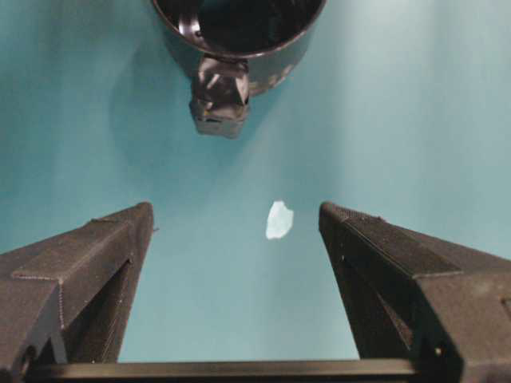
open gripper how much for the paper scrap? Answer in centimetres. Around 1.3 centimetres across.
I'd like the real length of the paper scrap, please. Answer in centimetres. It measures roughly 1.9 centimetres.
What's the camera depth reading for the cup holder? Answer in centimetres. It's about 25.1 centimetres away.
